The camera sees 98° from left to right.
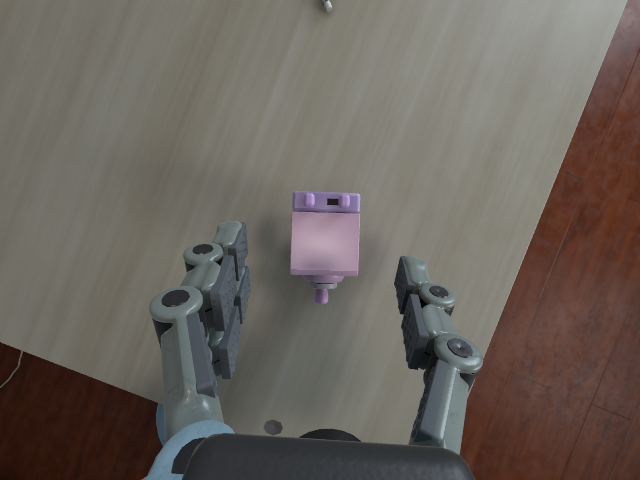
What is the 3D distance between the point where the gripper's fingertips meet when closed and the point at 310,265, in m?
0.04

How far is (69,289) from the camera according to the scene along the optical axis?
0.26m

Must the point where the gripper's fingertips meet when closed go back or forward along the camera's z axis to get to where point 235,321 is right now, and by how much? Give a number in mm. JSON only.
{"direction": "back", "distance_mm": 27}

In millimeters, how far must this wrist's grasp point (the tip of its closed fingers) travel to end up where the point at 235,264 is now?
45

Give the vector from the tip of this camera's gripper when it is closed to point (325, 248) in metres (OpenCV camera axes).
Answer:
(0.002, -0.010, 0.043)

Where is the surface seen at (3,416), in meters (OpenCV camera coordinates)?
(-1.154, 0.643, 1.019)

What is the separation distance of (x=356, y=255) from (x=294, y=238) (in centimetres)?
4.3

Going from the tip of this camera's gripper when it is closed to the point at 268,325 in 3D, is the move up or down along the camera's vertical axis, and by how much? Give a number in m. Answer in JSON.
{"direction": "down", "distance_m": 0.065}

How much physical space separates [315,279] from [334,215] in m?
0.05

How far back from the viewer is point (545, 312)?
1.04m

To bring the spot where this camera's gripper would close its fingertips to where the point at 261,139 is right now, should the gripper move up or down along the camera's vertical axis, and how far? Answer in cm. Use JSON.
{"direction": "up", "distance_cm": 11.1}

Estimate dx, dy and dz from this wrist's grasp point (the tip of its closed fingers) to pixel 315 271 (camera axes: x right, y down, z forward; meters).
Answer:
(-0.004, 0.005, 0.044)

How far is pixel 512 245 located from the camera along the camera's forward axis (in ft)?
0.87

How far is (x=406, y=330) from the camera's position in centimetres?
11.3

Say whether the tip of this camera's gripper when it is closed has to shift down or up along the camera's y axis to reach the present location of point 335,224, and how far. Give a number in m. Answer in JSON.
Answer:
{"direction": "up", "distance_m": 0.027}

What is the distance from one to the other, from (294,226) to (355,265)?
1.92 inches

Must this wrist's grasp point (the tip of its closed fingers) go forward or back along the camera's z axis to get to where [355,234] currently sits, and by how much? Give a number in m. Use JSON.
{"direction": "forward", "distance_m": 0.044}

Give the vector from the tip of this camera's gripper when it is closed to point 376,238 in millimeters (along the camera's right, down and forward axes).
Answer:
(52, -18, 120)

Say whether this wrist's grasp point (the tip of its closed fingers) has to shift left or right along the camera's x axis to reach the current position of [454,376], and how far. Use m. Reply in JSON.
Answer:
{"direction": "right", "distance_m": 0.039}

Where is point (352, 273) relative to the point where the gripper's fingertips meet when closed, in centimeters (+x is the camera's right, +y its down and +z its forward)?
(2.1, 0.7, 4.4)
